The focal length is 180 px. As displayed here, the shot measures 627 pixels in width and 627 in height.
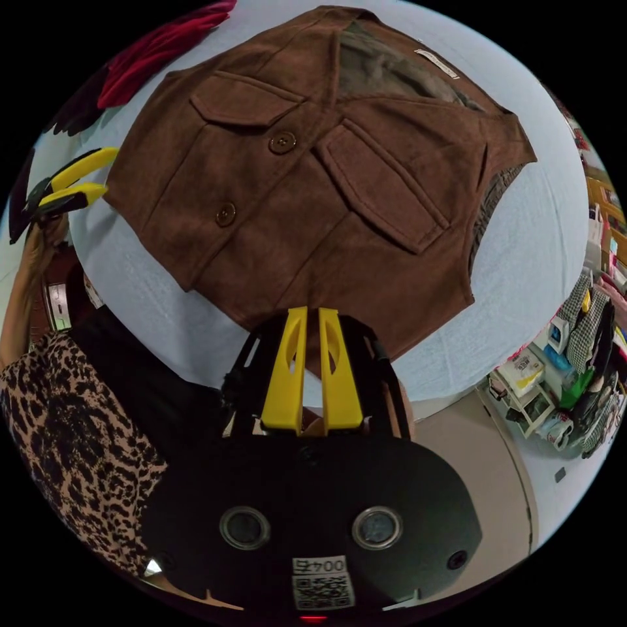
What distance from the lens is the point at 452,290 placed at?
0.466 feet

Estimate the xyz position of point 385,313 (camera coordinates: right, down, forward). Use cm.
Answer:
(6.6, -0.5, 16.4)

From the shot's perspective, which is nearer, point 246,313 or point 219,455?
point 219,455

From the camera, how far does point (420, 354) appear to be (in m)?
0.195

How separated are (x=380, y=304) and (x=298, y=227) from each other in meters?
0.098

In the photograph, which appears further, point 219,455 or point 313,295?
point 313,295

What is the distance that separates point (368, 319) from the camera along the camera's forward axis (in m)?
0.169

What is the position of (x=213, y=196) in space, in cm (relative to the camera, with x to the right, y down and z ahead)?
(-8.5, -10.3, 12.1)

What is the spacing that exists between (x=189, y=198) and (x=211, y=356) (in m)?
0.190

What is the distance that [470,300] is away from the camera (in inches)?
5.48

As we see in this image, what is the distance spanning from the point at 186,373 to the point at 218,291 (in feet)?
0.624

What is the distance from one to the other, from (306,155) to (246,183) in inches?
2.05

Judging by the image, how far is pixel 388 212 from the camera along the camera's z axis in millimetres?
123

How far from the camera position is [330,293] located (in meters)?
0.160

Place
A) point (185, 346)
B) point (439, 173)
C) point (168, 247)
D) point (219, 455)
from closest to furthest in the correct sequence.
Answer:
point (219, 455), point (439, 173), point (168, 247), point (185, 346)

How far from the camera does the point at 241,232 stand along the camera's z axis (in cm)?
13.8

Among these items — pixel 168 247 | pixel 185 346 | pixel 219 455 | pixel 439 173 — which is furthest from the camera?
pixel 185 346

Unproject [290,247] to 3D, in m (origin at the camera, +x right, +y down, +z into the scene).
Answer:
(-0.020, -0.058, 0.142)

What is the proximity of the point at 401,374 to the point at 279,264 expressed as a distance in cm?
19.3

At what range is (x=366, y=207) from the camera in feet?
0.396

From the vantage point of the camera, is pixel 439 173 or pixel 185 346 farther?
pixel 185 346

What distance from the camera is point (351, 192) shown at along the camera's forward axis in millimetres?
116
